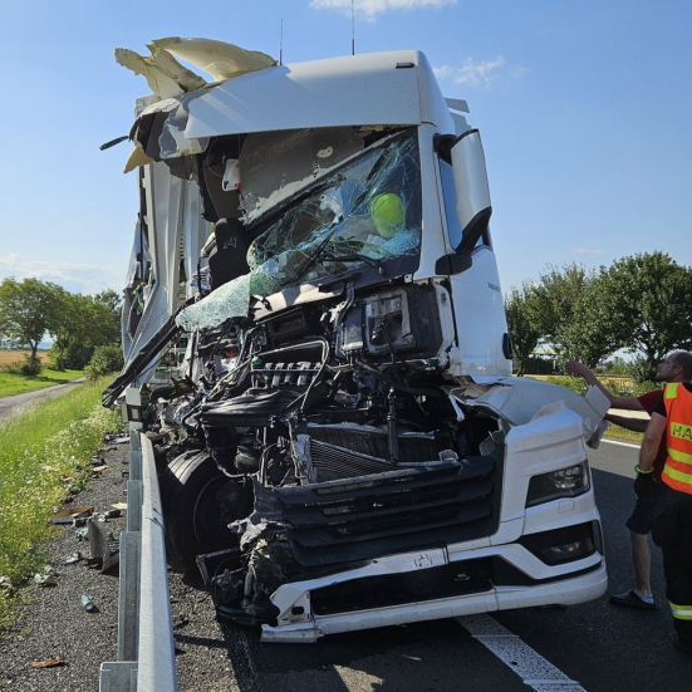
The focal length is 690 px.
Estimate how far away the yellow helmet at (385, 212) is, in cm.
376.4
